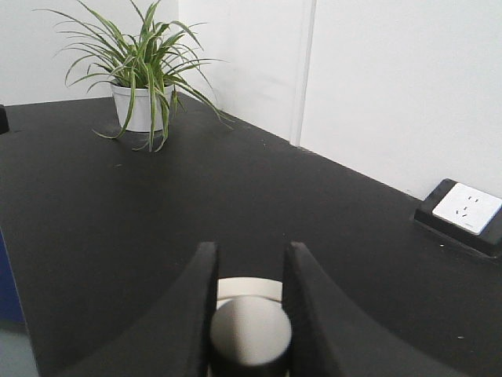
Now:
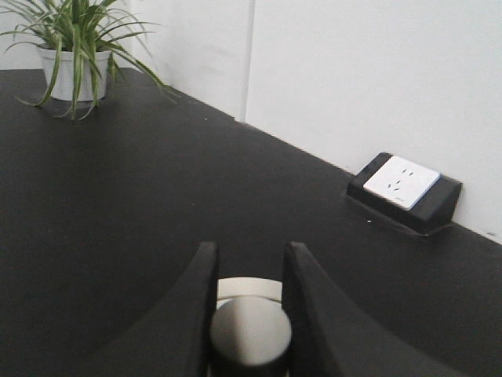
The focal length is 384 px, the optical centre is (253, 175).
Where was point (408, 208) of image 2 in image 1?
[477, 233]
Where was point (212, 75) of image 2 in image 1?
[266, 102]
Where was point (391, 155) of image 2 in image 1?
[454, 182]
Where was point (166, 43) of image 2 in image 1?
[217, 71]
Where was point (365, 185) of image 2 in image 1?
[433, 211]
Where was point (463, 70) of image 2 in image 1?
out of view
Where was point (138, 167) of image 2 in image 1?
[224, 198]
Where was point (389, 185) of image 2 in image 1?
[457, 211]
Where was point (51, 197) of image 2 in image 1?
[163, 230]
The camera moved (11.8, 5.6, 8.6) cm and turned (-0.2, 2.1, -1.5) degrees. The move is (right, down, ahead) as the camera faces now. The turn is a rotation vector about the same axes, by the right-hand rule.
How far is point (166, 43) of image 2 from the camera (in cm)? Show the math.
Match in image 1: (217, 71)
Lens distortion: small
Corrected for the turn = (217, 71) rotated by (0.2, -2.1, 1.5) degrees = (205, 68)
Parallax in x = 205 − 166 = 39 px
Pixels from centre = 205 − 253 = -48 px
Depth = (focal length × move right − pixels from centre × move ahead) / parallax = (384 × 11.8 − (-48) × 8.6) / 39 = (4531.2 − (-412.8)) / 39 = 4944 / 39 = 126.8 cm
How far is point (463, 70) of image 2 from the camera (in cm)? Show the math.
Match in image 1: out of view, so can't triangulate
Depth by eye ≈ 57.0 cm
